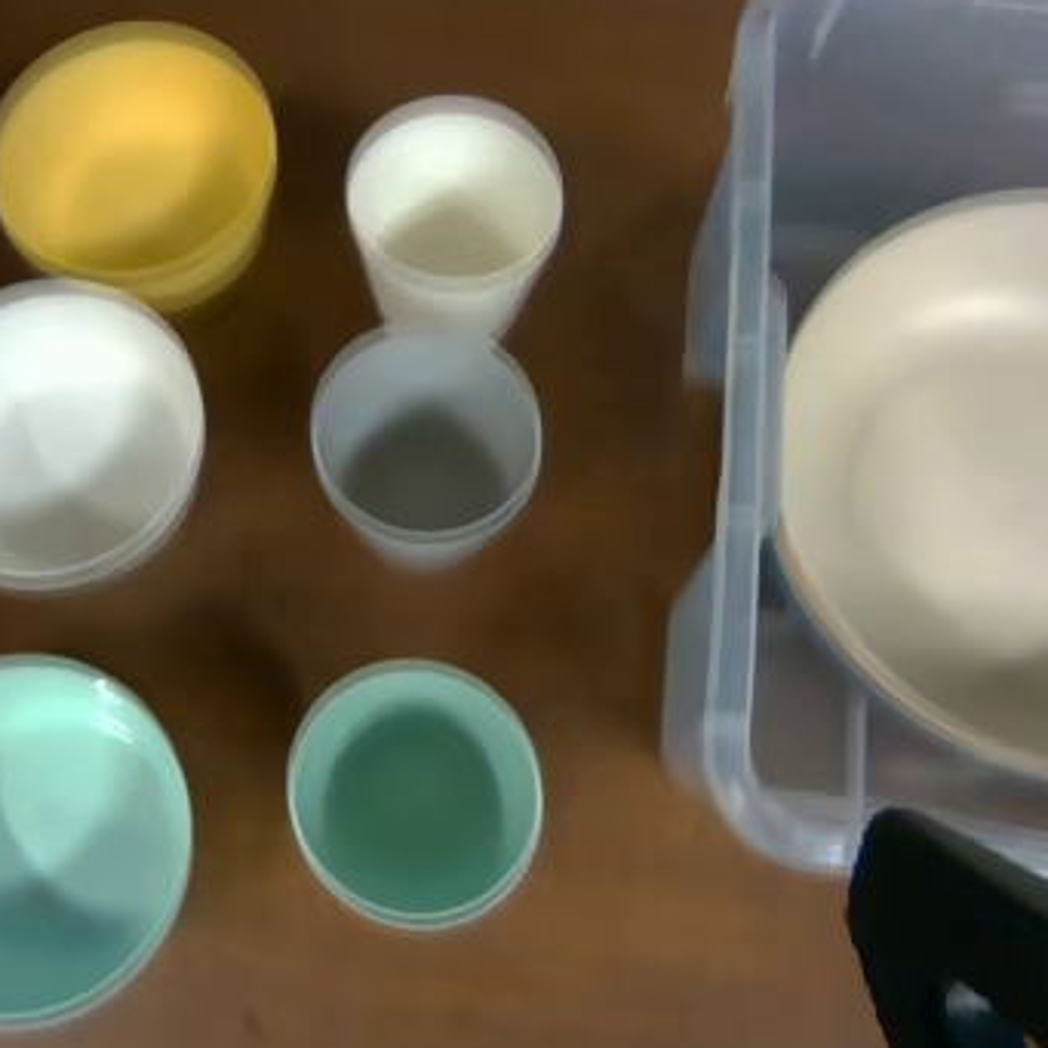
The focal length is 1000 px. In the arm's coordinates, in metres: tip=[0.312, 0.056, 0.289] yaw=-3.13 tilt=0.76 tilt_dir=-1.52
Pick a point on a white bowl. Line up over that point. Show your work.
White bowl: pixel (47, 416)
Spot straight below the gripper: (411, 837)
Offset right in the image ≈ -0.154 m
Offset up in the image ≈ 0.170 m
Image right, in the arm's axes = (cos(yaw), sin(yaw)) = (cos(-3.13), sin(-3.13)) = (-1.000, -0.012)
Image up, in the arm's axes = (-sin(yaw), cos(yaw)) = (0.012, -1.000)
Move = offset right × image right + offset up × image up = -0.154 × (-1.000, -0.012) + 0.170 × (0.012, -1.000) = (0.156, -0.168) m
Goal = tip + move = (0.312, 0.056) + (0.156, -0.168) = (0.468, -0.112) m
Length of the move = √(0.156² + (-0.168)²) = 0.229 m
Lined up to begin with (within 0.02 m)? 0.229 ≥ 0.02, so no
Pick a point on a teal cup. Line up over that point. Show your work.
Teal cup: pixel (416, 772)
Spot straight below the gripper: (411, 837)
Offset right in the image ≈ 0.002 m
Offset up in the image ≈ 0.023 m
Image right, in the arm's axes = (cos(yaw), sin(yaw)) = (cos(-3.13), sin(-3.13)) = (-1.000, -0.012)
Image up, in the arm's axes = (-sin(yaw), cos(yaw)) = (0.012, -1.000)
Move = offset right × image right + offset up × image up = 0.002 × (-1.000, -0.012) + 0.023 × (0.012, -1.000) = (-0.002, -0.023) m
Goal = tip + move = (0.312, 0.056) + (-0.002, -0.023) = (0.310, 0.033) m
Length of the move = √((-0.002)² + (-0.023)²) = 0.023 m
Lined up to begin with (within 0.02 m)? 0.023 ≥ 0.02, so no
